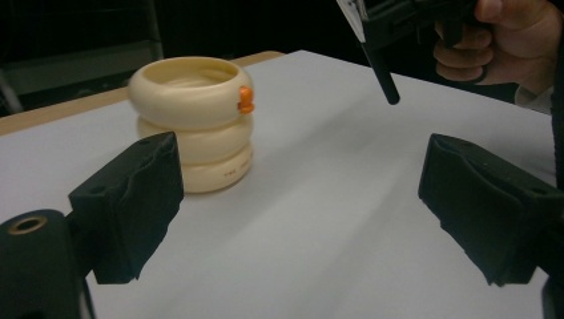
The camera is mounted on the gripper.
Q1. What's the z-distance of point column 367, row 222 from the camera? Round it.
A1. Its depth is about 25 centimetres.

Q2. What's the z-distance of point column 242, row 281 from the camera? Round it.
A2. Its depth is about 20 centimetres.

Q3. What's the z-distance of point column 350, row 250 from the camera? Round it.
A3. Its depth is about 22 centimetres.

